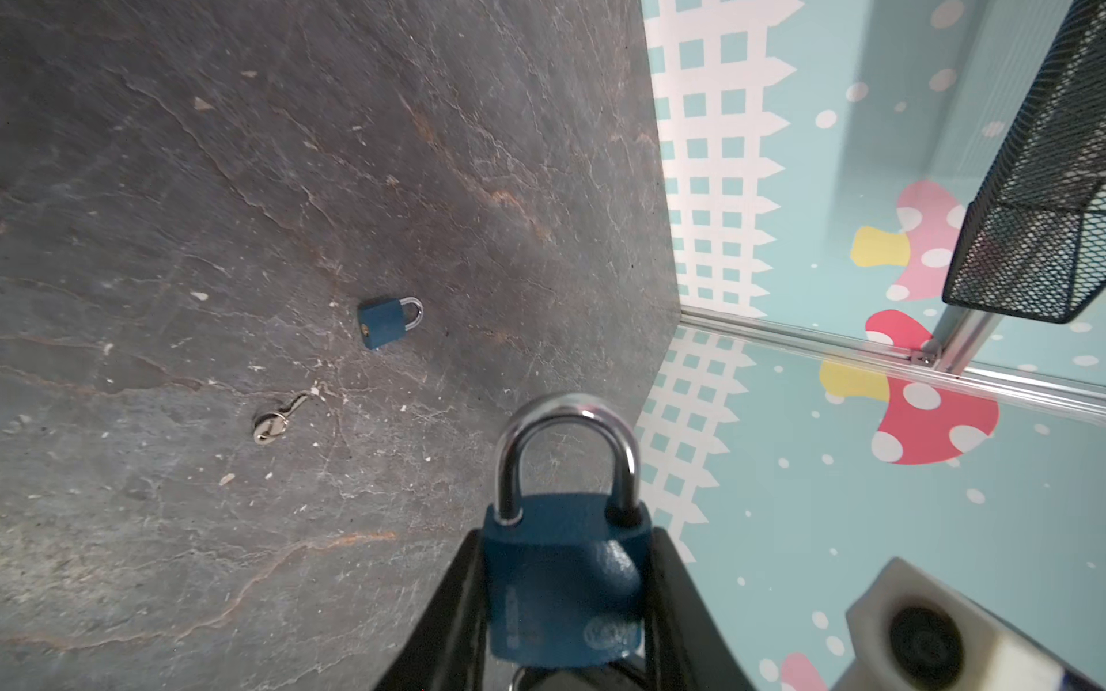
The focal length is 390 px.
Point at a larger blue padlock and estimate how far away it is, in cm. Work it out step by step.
Position in the image: (566, 545)
Opposite edges: (482, 530), (650, 530)
Span in the image = 650 − 482 = 168 px
Physical span ≈ 3.7 cm
Distance from the camera = focal length × physical span / span in the image = 390 × 3.7 / 168 = 8.6 cm
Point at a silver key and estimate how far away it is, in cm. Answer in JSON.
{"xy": [271, 425], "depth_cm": 20.9}
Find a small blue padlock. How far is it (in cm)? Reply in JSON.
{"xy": [382, 318], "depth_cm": 24.1}
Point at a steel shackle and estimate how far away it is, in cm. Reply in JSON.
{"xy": [581, 409], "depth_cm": 7.9}
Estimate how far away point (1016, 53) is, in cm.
36.3
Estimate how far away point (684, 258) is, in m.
0.752
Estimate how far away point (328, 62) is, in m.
0.197
